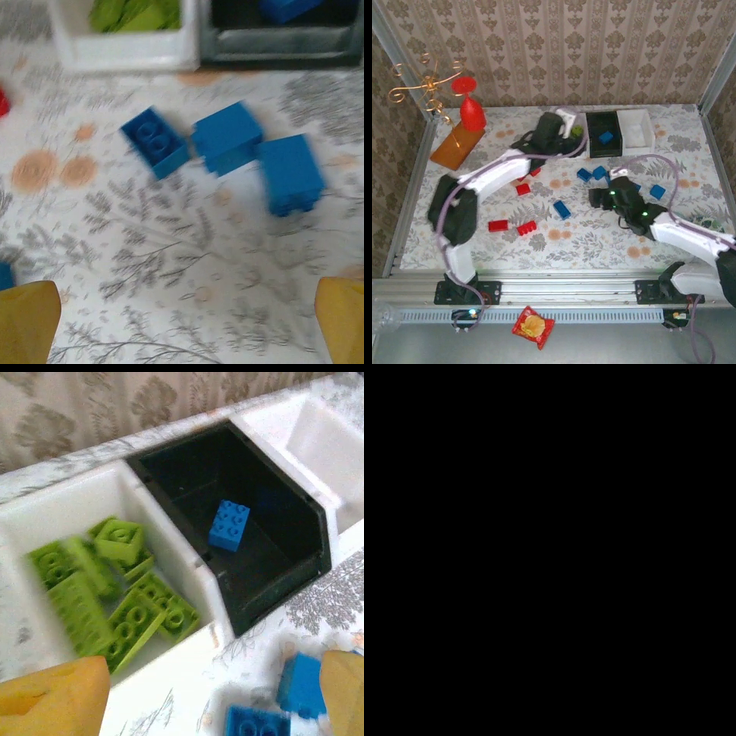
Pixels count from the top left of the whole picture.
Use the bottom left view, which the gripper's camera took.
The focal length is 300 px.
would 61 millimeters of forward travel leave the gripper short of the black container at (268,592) Yes.
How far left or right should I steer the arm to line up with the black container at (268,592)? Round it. 2 inches right.
